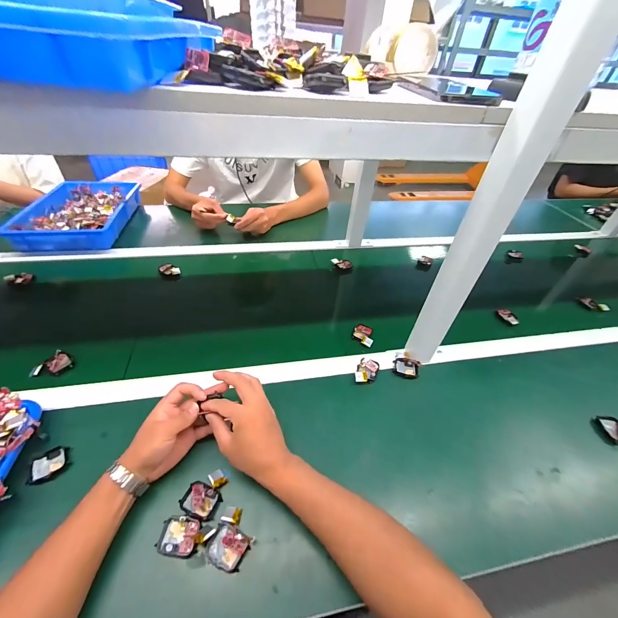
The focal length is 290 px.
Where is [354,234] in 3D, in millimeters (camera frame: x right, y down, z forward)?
(131, -216, 842)

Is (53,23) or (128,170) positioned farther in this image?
(128,170)

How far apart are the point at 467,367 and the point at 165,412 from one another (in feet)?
1.765

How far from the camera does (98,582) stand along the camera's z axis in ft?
1.031

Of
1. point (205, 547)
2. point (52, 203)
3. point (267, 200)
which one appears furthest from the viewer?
point (267, 200)

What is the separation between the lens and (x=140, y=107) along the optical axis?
0.841 feet

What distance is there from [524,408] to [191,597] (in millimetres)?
573

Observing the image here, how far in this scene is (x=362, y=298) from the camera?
91.2cm

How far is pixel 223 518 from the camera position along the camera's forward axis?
0.366 metres

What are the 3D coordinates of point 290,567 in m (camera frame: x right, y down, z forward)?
(-0.022, 0.302, 0.339)

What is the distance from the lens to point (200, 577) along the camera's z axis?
333mm

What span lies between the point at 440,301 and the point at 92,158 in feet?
8.925

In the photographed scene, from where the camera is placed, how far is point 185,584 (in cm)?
32.8

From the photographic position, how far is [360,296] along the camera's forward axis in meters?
0.919

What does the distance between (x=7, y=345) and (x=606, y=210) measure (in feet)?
6.458

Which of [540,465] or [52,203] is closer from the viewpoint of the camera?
[540,465]

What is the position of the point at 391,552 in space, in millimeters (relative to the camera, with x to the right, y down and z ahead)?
(88, 259, 309)

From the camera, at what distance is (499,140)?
33.9 cm

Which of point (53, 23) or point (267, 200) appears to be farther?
point (267, 200)

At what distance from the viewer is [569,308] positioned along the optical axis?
738mm

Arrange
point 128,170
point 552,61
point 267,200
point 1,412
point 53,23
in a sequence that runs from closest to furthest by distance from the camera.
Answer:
point 53,23 → point 552,61 → point 1,412 → point 267,200 → point 128,170

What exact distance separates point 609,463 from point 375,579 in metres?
0.425

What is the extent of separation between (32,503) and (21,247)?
24.64 inches
